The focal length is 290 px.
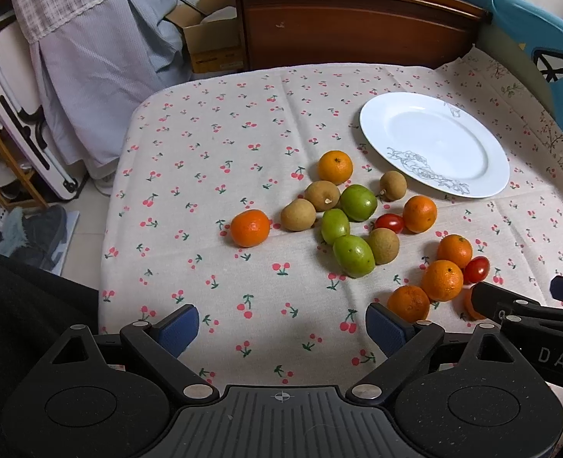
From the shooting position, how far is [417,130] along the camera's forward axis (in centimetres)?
32.4

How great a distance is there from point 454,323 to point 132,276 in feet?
0.887

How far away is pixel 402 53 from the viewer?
1.436 feet

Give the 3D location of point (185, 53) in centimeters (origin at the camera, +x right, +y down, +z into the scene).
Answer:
(-23.3, -43.2, 58.3)

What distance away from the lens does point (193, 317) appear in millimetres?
136

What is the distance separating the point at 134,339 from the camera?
8.3 centimetres

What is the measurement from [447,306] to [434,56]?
49.0cm

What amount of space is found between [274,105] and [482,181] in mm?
278

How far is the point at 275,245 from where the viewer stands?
0.783 ft

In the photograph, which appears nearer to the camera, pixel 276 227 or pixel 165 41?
pixel 276 227

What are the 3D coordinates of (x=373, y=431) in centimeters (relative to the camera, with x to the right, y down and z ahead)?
(1.9, 4.0, 4.5)

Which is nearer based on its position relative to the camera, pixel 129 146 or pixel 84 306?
pixel 84 306

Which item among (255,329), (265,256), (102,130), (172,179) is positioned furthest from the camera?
(102,130)

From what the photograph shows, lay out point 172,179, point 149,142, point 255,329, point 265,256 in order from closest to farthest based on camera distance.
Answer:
1. point 255,329
2. point 265,256
3. point 172,179
4. point 149,142

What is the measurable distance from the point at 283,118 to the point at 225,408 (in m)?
0.342

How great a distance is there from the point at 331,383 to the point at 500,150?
0.352 m

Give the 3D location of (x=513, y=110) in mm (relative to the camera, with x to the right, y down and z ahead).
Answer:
(372, -196, 322)

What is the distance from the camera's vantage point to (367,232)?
0.791 ft

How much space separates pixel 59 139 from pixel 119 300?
24.33 inches

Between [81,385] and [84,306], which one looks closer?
[81,385]

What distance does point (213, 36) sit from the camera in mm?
524

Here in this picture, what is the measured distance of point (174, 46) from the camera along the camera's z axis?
522 mm

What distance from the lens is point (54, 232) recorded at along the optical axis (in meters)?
0.606
